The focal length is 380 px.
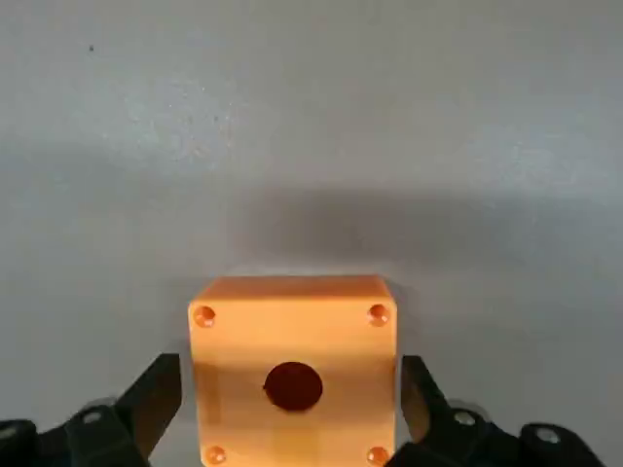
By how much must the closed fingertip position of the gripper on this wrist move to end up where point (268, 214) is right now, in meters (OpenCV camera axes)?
(-0.011, -0.061, 0.007)

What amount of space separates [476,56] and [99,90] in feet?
0.509

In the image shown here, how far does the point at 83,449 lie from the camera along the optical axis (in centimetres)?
8.1

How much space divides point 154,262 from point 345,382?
97mm

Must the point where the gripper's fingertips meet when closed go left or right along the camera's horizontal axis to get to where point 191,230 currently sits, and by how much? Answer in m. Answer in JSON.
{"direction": "left", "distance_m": 0.045}

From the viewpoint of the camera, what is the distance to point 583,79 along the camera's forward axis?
0.502 feet

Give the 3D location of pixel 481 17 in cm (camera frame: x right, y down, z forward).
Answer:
(6.7, -8.8, 15.0)

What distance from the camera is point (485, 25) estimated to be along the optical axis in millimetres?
150

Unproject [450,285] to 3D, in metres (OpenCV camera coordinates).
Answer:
(0.061, 0.021, 0.168)

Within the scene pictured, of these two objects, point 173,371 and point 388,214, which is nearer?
point 173,371

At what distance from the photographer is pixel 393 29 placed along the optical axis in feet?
0.494

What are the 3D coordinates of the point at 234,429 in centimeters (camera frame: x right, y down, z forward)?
(-3.0, 7.2, 14.1)

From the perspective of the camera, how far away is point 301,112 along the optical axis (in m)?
0.156

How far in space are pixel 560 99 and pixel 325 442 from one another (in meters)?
0.167

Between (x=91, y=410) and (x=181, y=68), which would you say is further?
(x=181, y=68)

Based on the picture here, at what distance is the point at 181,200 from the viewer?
163 millimetres

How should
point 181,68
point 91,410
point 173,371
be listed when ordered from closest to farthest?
point 91,410 < point 173,371 < point 181,68

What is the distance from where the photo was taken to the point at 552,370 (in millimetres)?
174

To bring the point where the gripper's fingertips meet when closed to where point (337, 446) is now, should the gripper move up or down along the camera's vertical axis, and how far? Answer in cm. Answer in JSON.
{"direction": "down", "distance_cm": 2.8}

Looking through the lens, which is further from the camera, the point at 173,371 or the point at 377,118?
the point at 377,118

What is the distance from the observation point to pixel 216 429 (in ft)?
0.464

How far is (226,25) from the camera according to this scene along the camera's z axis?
151 mm

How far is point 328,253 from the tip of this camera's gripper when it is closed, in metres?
0.048

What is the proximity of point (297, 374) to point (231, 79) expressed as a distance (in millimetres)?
121

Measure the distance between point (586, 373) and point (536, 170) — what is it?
3.88 inches

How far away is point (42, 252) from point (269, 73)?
0.127 meters

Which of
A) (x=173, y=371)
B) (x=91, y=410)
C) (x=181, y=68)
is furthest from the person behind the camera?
(x=181, y=68)
